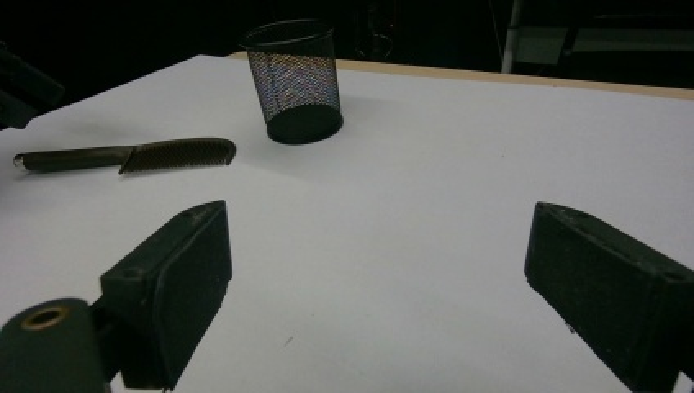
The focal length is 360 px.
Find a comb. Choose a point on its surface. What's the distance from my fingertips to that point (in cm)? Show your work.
Where the fingertips would meet: at (374, 216), depth ≈ 11.2 cm
Comb: at (130, 154), depth ≈ 35.5 cm
Ahead = object depth − fingertip depth = 35.5 − 11.2 = 24.3 cm
Right of the fingertips ≈ -22.6 cm
Down from the fingertips ≈ -4.8 cm
Distance = √(ahead² + right² + down²) = √(24.3² + (-22.6)² + (-4.8)²) = 33.5 cm
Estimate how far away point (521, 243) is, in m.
0.225
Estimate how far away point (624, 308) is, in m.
0.067
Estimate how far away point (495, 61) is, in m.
1.713
